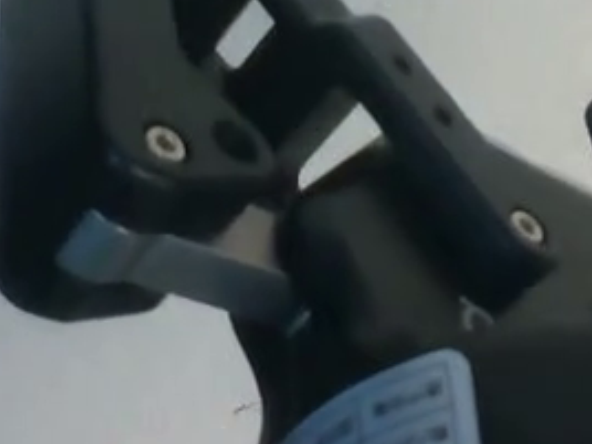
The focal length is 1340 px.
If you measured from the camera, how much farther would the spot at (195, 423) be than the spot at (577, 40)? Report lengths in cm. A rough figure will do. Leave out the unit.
13
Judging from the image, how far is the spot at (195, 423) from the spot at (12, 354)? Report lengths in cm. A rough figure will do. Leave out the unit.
8
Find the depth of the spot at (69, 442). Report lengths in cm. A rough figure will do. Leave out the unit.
52
